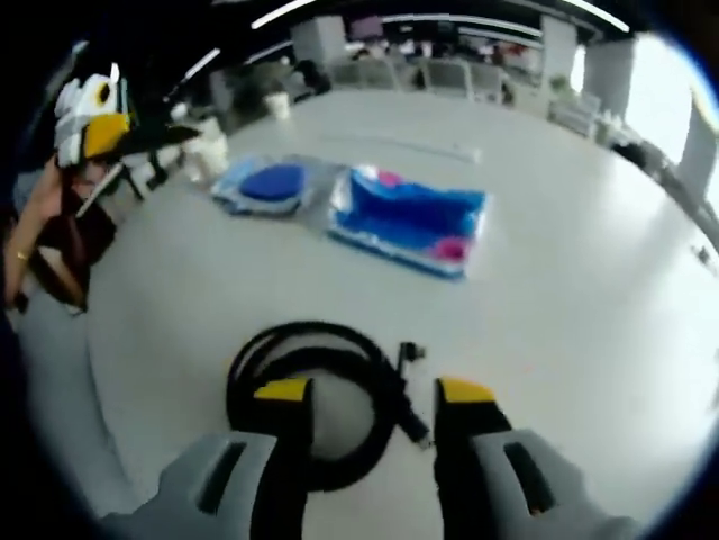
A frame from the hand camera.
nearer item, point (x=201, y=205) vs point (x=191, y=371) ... point (x=191, y=371)
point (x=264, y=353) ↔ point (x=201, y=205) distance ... 304 millimeters
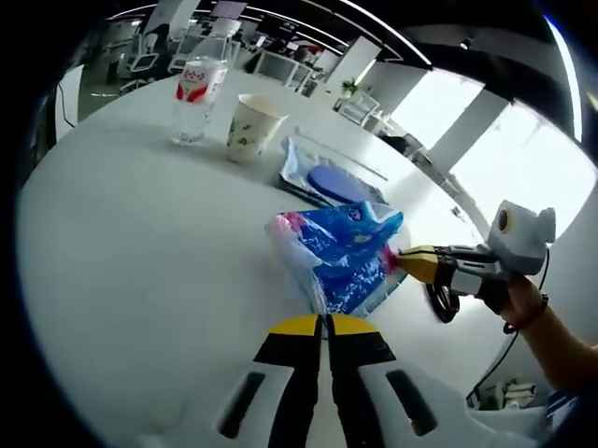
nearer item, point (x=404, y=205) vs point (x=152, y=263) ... point (x=152, y=263)
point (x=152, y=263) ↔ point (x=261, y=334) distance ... 102 millimeters
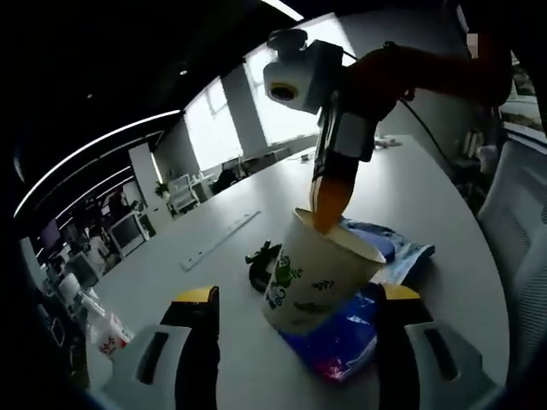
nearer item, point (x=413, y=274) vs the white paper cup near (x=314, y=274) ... the white paper cup near (x=314, y=274)
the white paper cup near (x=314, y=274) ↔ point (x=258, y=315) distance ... 159 millimeters
